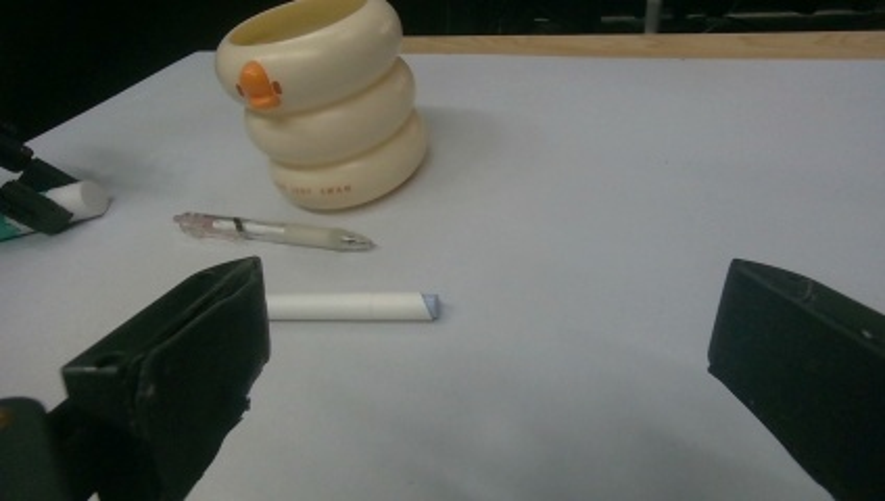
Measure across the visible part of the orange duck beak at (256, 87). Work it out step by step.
True span ~ 2.3 cm
Edges: (240, 70), (275, 106)
Apparent span = sqrt((275 - 240)**2 + (106 - 70)**2) = 50 px
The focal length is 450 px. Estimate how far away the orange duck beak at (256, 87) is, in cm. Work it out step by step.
Distance = focal length * true span / apparent span = 450 * 2.3 / 50 = 20.7 cm
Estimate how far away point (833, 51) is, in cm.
33.5
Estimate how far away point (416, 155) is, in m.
0.274
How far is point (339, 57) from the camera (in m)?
0.216
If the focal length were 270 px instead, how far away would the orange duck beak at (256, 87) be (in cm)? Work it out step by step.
Distance = focal length * true span / apparent span = 270 * 2.3 / 50 = 12.4 cm
